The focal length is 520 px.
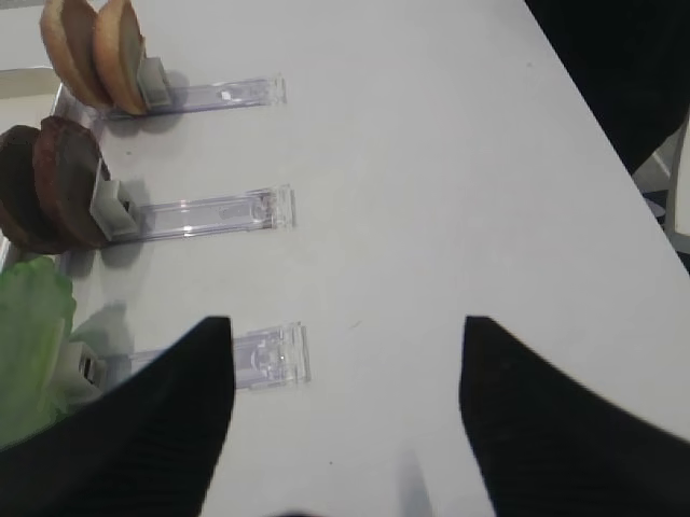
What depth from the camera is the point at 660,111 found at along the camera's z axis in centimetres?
74.3

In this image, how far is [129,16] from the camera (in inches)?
15.59

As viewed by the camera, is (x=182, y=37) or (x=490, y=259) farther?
(x=182, y=37)

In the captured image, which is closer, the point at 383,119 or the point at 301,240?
the point at 301,240

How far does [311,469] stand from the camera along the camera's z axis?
0.915 feet

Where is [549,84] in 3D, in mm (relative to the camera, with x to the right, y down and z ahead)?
(184, -145, 486)

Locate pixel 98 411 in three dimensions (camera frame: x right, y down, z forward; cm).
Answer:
(-3.6, 2.5, 7.7)

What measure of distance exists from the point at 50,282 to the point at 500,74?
409mm

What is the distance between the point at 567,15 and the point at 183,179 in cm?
51.8

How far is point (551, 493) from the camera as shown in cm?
7.6

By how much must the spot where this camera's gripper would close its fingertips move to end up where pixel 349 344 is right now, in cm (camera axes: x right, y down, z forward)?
(0.2, 3.7, 19.7)

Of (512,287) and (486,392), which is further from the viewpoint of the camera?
(512,287)

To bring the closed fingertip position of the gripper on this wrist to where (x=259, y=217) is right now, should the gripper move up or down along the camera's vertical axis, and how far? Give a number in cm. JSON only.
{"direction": "up", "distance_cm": 4.4}

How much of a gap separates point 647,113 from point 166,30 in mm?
642

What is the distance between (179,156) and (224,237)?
9.5 centimetres

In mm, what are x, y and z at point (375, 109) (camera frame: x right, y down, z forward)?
(24, -117, 462)

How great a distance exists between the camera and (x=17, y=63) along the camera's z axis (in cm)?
50.3

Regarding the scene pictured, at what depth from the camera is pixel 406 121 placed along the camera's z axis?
17.80 inches

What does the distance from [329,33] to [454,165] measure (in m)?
0.211

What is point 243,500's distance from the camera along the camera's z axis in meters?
0.270

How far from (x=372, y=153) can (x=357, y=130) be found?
0.098ft

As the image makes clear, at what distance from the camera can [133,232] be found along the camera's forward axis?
14.14 inches

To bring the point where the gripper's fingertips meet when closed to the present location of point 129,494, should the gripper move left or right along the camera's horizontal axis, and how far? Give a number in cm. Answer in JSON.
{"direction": "left", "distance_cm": 2.6}

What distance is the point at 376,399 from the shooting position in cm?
29.9

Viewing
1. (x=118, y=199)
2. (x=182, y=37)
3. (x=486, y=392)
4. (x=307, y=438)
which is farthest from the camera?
(x=182, y=37)

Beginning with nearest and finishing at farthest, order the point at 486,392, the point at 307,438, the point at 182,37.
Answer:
the point at 486,392 < the point at 307,438 < the point at 182,37

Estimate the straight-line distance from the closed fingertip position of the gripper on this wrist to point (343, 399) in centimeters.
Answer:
18.8
